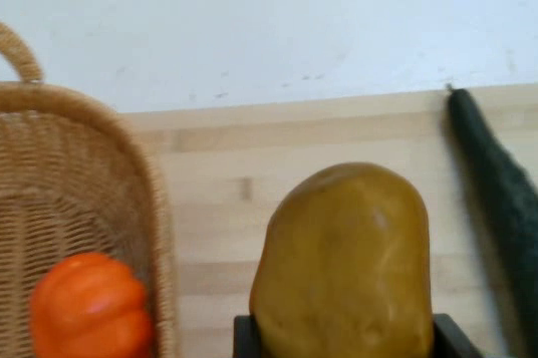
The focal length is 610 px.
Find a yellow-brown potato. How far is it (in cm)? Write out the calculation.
Pixel: (341, 306)
Edge pixels: (250, 301), (430, 301)
Span in pixels = 430 - 250 = 180 px
Physical span ~ 5.0 cm
Distance = focal length * physical span / span in pixels = 610 * 5.0 / 180 = 16.9 cm
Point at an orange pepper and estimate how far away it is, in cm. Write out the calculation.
Pixel: (91, 328)
Edge pixels: (32, 338), (147, 314)
Span in pixels = sqrt((147 - 32)**2 + (338 - 314)**2) = 117 px
Physical span ~ 6.8 cm
Distance = focal length * physical span / span in pixels = 610 * 6.8 / 117 = 35.5 cm
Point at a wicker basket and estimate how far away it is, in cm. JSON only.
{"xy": [49, 170], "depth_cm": 45.3}
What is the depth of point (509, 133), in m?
0.441
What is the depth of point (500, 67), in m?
0.480
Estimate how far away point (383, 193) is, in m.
0.164
